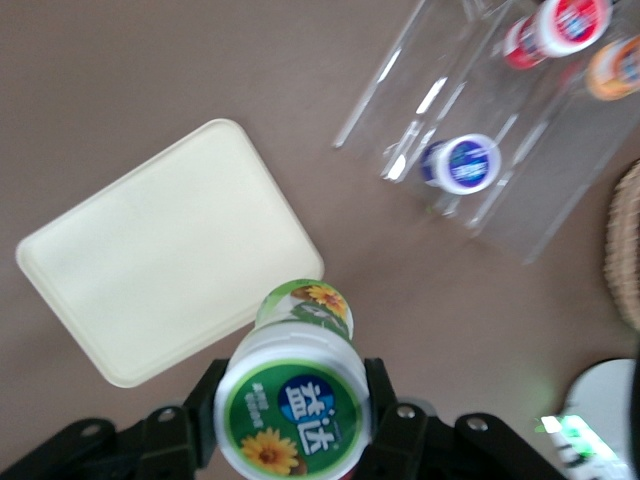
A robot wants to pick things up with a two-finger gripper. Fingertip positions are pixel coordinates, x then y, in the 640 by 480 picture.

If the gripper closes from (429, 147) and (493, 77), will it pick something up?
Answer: No

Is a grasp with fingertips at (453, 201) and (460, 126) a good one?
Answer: Yes

